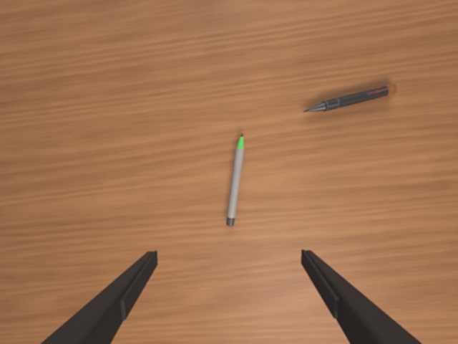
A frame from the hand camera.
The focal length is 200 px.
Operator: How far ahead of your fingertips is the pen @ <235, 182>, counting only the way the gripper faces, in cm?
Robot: 11.6 cm
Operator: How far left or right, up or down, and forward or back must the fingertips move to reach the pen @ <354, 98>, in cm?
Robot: Right 12.2 cm, up 10.1 cm, forward 10.7 cm
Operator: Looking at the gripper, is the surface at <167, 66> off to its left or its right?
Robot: Left
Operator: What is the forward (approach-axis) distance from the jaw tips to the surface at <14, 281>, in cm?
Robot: 14.2 cm
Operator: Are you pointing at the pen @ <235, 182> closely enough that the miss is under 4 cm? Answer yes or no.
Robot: Yes
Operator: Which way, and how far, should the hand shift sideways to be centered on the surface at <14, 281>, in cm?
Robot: Left 27.6 cm
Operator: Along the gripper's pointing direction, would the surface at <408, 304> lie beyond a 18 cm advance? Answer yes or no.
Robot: No
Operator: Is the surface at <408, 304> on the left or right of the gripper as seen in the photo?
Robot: Right
